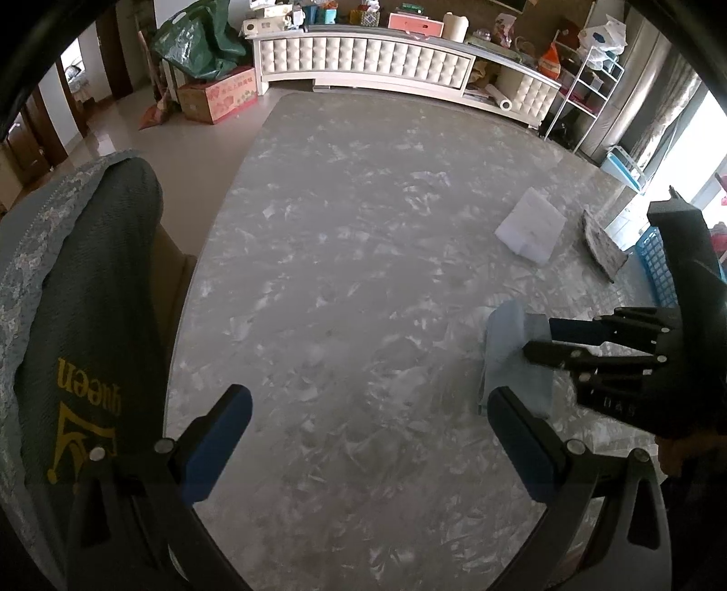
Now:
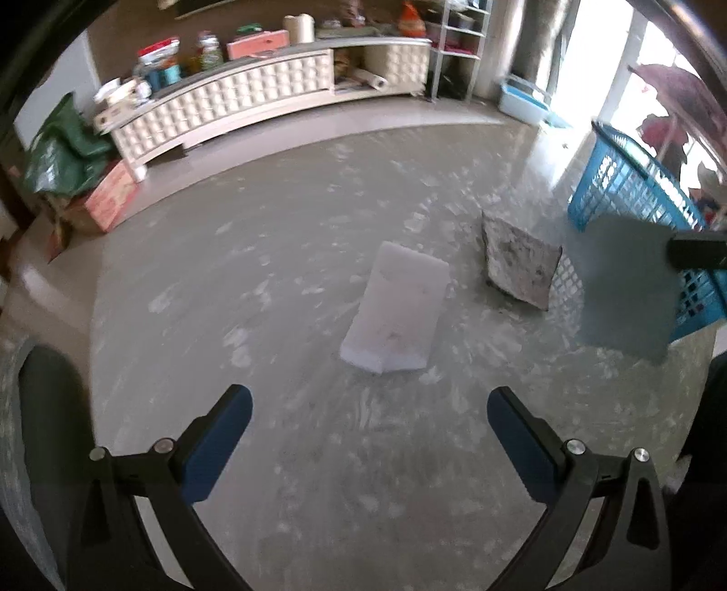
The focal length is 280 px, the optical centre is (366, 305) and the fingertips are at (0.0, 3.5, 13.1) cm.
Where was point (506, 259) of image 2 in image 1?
[595, 240]
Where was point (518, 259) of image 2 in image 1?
[601, 245]
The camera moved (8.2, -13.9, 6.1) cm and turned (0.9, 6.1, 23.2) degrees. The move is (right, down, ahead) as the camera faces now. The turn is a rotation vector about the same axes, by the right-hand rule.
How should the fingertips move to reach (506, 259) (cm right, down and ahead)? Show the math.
Match in image 1: (595, 240)
Lens distortion: too large to triangulate
Depth ≈ 22.5 cm
Right of the camera ≈ 12.6 cm
Down from the camera ≈ -4.1 cm
Offset = (right, down, depth) − fingertips = (12.6, -4.1, 22.5) − (0.0, 3.5, 13.1) = (12.6, -7.6, 9.4) cm
Would the fingertips close on that exact spot? no
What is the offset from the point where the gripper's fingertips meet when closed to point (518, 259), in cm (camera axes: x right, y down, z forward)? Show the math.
Match in image 1: (601, 245)
Lens distortion: too large to triangulate
Depth ≈ 22.5 cm
Right of the camera ≈ 13.9 cm
Down from the camera ≈ -4.2 cm
Offset = (right, down, depth) − fingertips = (13.9, -4.2, 22.5) − (0.0, 3.5, 13.1) = (13.9, -7.7, 9.4) cm
Would the fingertips close on that exact spot? no
